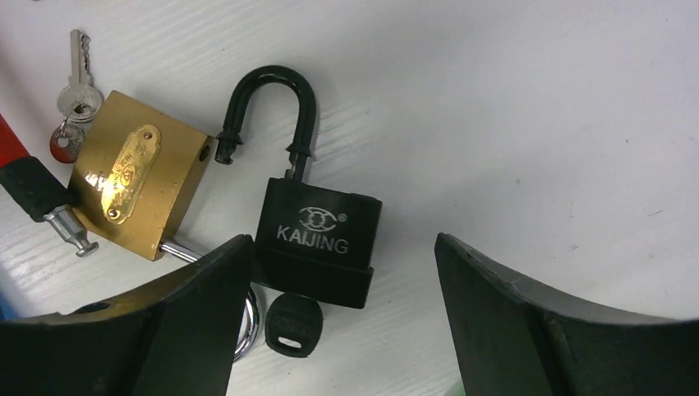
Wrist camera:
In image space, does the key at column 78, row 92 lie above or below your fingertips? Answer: above
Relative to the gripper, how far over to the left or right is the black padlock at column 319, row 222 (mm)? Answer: left 11mm
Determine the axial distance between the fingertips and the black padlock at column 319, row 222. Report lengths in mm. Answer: 8mm
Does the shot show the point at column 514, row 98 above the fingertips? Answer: yes
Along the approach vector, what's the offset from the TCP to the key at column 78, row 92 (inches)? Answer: 2.7in
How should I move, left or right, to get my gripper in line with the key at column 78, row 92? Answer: left
